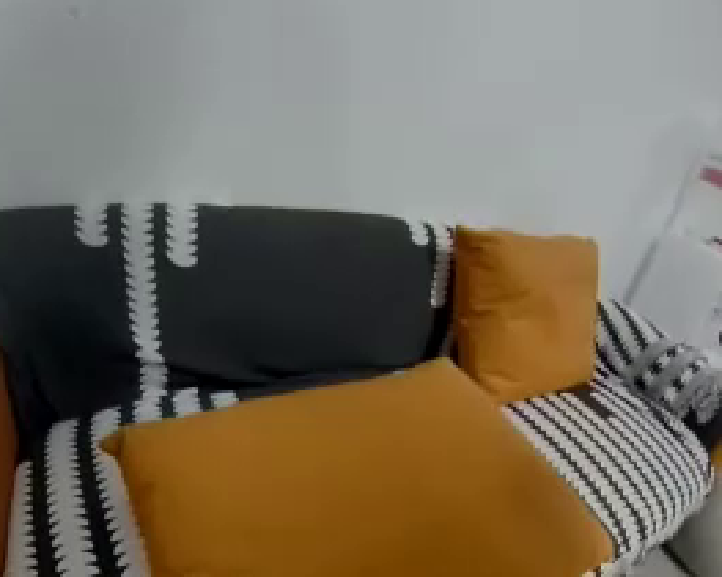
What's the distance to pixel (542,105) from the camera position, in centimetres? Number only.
97.3
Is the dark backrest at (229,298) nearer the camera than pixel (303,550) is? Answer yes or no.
no
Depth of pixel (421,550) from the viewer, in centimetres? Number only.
33.7
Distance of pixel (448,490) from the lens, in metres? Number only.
0.413
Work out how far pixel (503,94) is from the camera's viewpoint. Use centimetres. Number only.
90.0
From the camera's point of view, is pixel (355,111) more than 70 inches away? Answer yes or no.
no
